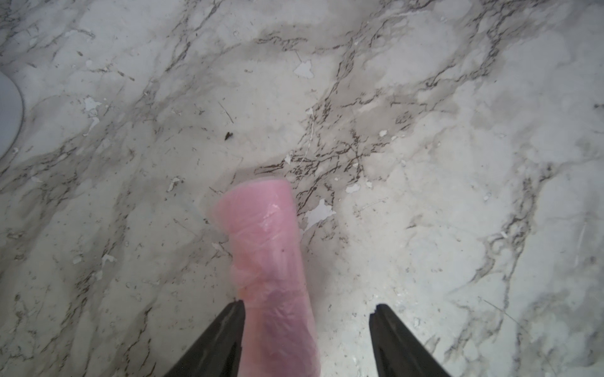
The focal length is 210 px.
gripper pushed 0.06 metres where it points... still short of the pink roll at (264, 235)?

no

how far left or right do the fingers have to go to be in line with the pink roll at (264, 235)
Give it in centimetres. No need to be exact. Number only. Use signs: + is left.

2

